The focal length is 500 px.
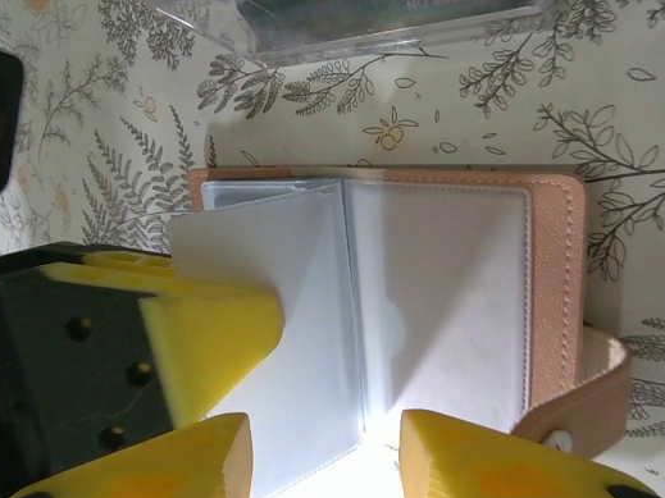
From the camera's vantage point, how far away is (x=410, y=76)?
0.149 metres

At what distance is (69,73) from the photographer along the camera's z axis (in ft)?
0.873

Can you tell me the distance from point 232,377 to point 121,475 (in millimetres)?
64

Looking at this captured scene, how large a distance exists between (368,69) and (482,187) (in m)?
0.055

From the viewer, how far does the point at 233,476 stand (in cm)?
7.7

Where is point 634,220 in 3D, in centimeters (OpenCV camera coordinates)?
(7.4, -0.7, 12.4)

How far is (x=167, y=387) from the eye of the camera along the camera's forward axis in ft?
0.388

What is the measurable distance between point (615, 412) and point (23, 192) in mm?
377

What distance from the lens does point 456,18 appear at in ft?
0.419

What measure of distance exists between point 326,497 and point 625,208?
182 millimetres

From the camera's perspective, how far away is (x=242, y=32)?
16.2 cm

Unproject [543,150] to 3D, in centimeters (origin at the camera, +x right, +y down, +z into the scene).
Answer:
(5.6, -2.6, 13.2)

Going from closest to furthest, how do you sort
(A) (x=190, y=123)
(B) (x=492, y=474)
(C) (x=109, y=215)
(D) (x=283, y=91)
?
(B) (x=492, y=474)
(D) (x=283, y=91)
(A) (x=190, y=123)
(C) (x=109, y=215)

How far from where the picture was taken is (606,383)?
0.112 meters

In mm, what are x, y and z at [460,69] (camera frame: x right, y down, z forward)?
(36, -50, 139)

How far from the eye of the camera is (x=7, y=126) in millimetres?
143

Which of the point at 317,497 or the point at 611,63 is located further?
the point at 317,497

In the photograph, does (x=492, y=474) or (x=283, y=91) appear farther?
(x=283, y=91)

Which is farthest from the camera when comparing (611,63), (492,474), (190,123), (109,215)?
(109,215)

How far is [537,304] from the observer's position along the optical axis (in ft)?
0.423

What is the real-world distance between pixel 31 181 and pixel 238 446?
1.069 feet

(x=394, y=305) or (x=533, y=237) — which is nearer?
(x=533, y=237)

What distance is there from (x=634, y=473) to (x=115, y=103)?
0.259 m
